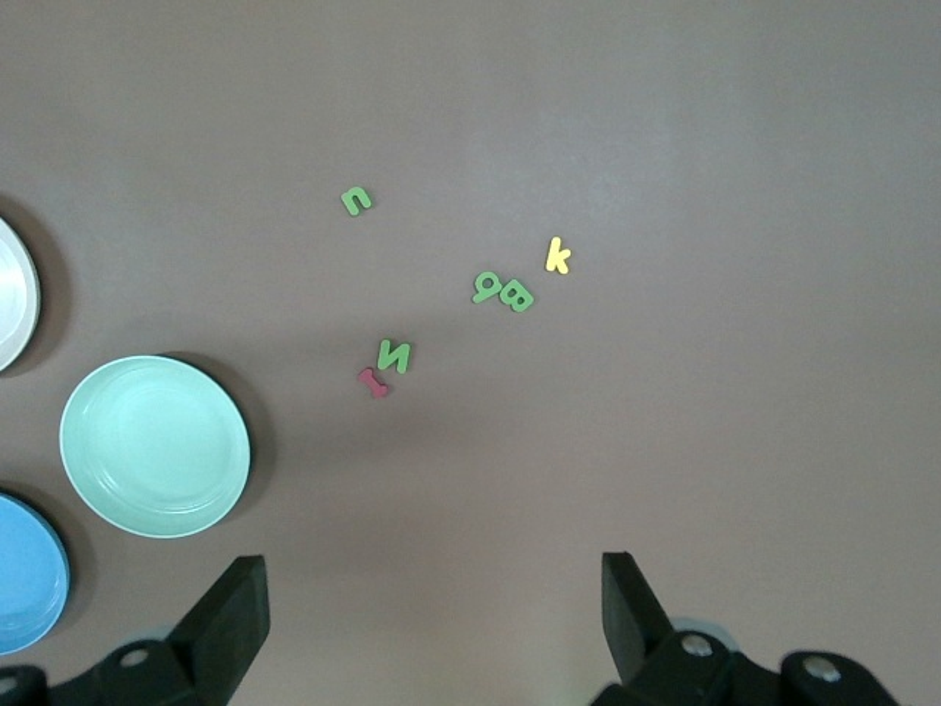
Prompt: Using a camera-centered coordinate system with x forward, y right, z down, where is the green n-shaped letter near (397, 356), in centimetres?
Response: (58.8, -7.8, 0.1)

